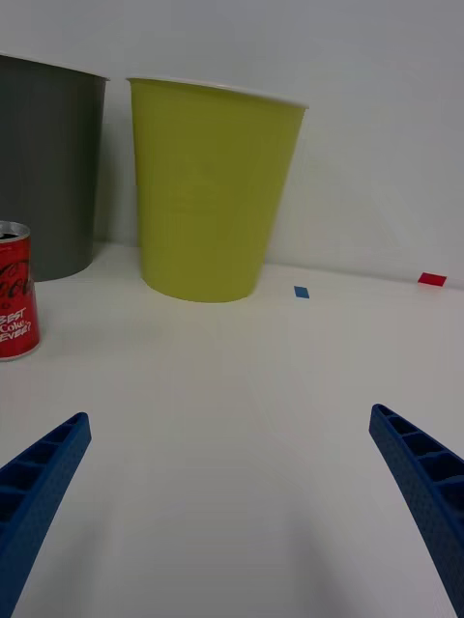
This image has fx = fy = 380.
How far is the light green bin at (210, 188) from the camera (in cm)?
40.3
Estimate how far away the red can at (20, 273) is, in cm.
31.3
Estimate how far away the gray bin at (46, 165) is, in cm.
40.3
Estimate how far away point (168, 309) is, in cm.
43.5
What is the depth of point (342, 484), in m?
0.250
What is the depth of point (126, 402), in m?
0.291
